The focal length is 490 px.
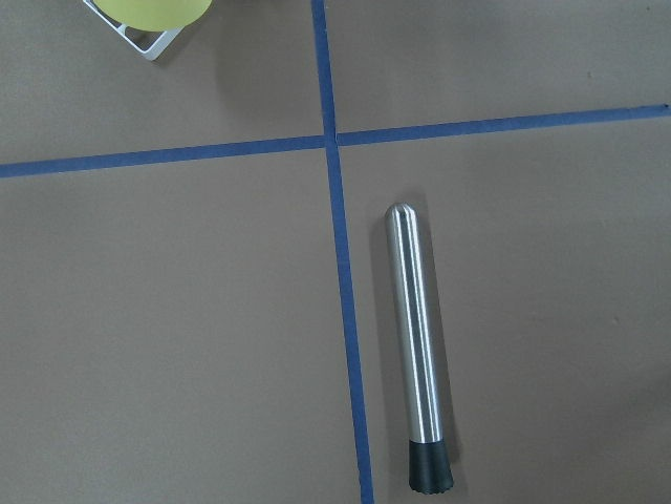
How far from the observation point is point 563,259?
1.239ft

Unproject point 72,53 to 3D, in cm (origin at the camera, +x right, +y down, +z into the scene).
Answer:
(-19.8, -15.2, 36.6)

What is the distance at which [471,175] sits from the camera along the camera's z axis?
376 mm

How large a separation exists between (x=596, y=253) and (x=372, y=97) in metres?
0.211

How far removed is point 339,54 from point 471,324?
0.231 m

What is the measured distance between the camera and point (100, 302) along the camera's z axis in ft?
1.199

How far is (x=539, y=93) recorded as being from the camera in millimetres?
378

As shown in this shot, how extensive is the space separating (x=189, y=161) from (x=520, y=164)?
254 mm

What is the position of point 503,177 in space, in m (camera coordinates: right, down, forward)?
(0.129, -0.059, 0.377)

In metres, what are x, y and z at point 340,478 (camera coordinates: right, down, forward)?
(0.003, 0.170, 0.370)

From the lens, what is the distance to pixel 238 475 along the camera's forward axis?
36.8cm

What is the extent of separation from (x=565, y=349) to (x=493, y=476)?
113 mm

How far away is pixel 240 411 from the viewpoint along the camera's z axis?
368mm

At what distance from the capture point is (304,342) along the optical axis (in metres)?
0.370

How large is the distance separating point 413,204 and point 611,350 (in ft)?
0.629

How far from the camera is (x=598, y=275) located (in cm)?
37.9

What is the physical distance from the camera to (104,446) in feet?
1.197

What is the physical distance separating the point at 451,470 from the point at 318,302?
164mm
